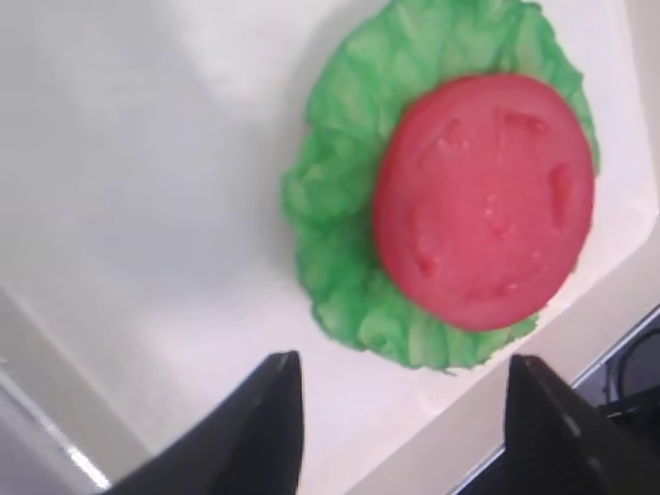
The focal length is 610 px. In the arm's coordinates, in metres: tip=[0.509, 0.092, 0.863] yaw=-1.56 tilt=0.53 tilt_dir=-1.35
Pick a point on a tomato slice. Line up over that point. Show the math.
Tomato slice: pixel (482, 207)
Where the gripper would land: (294, 284)
Error right in the image ≈ 0.053 m
Error up in the image ≈ 0.019 m
Image right, in the arm's axes = (cos(yaw), sin(yaw)) = (cos(-1.56), sin(-1.56)) = (0.011, -1.000)
Image up, in the arm's axes = (-sin(yaw), cos(yaw)) = (1.000, 0.011)
Move = error right × image right + error up × image up = 0.053 × (0.011, -1.000) + 0.019 × (1.000, 0.011) = (0.020, -0.053) m
New position = tip + move = (0.509, 0.092) + (0.020, -0.053) = (0.529, 0.039) m
Distance to move = √(0.020² + (-0.053)²) = 0.057 m
Already lined up (within 0.02 m)? 0.057 ≥ 0.02, so no
